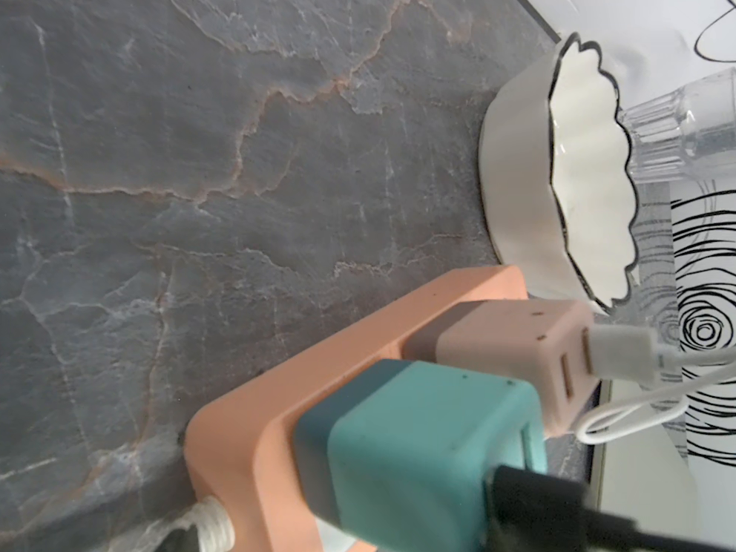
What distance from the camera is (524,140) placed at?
0.786 feet

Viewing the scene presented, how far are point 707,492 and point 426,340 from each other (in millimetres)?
670

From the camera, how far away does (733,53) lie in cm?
49.1

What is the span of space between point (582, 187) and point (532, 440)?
0.27 m

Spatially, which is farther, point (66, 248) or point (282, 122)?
point (282, 122)

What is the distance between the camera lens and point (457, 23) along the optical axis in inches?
10.40

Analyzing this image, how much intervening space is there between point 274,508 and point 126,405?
4.4 cm

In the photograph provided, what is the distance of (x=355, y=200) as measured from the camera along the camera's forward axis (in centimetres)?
19.2

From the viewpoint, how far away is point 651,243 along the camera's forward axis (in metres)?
0.56

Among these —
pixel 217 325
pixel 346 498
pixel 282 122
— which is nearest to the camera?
pixel 346 498

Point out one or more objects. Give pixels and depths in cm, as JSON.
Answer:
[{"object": "teal charger", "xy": [407, 470], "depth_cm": 9.8}, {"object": "orange strip", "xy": [238, 470], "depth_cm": 11.6}]

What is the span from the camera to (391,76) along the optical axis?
215 mm

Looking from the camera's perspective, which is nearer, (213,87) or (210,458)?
(210,458)

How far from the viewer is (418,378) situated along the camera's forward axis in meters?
0.12

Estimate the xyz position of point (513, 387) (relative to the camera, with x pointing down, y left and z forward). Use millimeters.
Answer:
(24, -32, 115)

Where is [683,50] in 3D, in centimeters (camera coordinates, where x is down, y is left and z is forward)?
(-19.7, -29.1, 47.9)

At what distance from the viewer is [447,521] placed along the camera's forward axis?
94 millimetres
